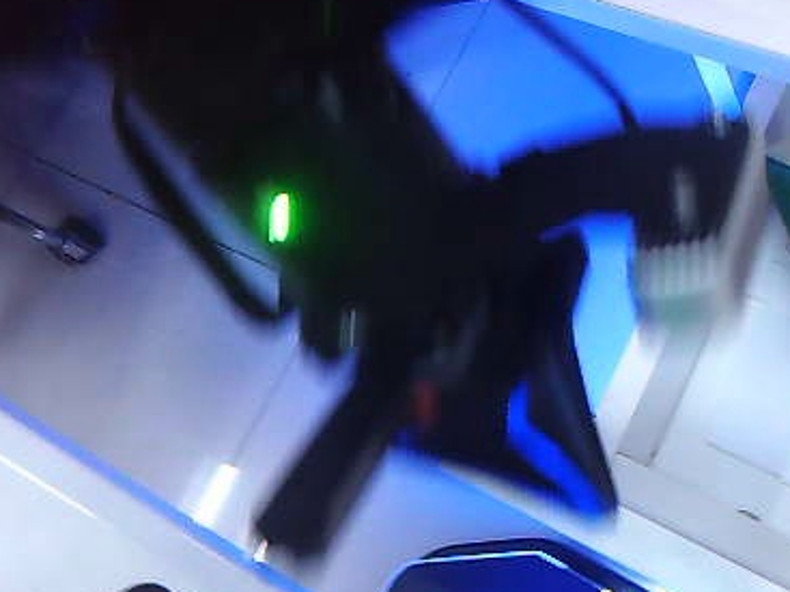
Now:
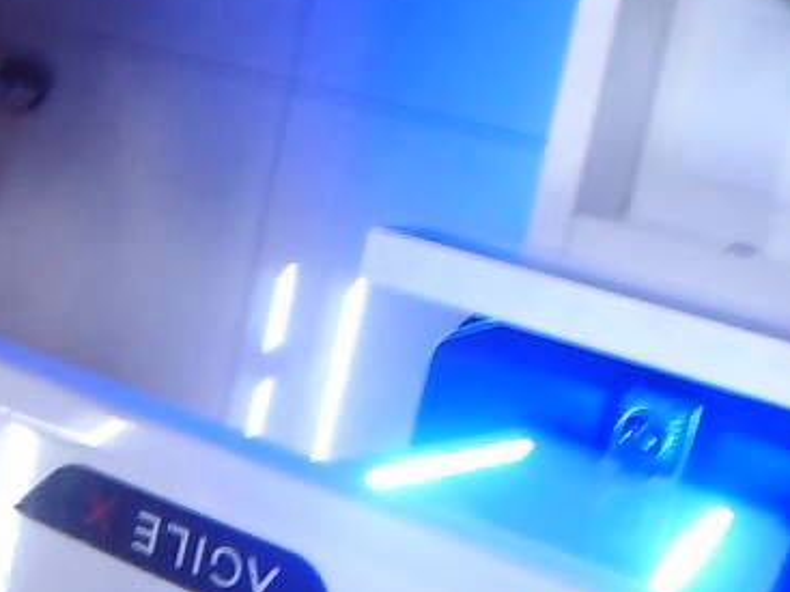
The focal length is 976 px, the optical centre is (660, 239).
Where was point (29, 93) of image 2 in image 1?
[79, 251]
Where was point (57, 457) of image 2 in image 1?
[138, 574]
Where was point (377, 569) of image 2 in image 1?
out of view
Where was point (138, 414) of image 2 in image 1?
[223, 549]
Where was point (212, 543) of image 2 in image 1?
out of view
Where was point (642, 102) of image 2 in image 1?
[685, 372]
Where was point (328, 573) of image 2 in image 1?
out of view
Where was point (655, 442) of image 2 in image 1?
out of view
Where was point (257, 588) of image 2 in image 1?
out of view
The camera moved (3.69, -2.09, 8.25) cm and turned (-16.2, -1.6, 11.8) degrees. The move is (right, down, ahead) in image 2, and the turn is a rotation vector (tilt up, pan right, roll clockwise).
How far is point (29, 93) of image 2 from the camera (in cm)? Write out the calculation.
Same point in image 1: (79, 251)
Lens distortion: small
Corrected for the turn = (79, 251) rotated by (16.2, 1.6, -11.8) degrees = (91, 92)
Shift in x = 91 − 29 = 62 px
Pixels from centre = 91 − 660 = -569 px
Depth = (focal length × move right − pixels from centre × move ahead) ÷ shift = (976 × 3.69 − (-569) × 8.25) ÷ 62 = (3601.44 − (-4694.25)) ÷ 62 = 8295.69 ÷ 62 = 133.8 cm
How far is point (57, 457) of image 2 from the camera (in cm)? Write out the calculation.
Same point in image 1: (138, 574)
Lens distortion: small
Corrected for the turn = (138, 574) rotated by (16.2, 1.6, -11.8) degrees = (251, 373)
Shift in x = 251 − 57 = 194 px
Pixels from centre = 251 − 660 = -409 px
Depth = (focal length × move right − pixels from centre × move ahead) ÷ shift = (976 × 3.69 − (-409) × 8.25) ÷ 194 = (3601.44 − (-3374.25)) ÷ 194 = 6975.69 ÷ 194 = 36.0 cm
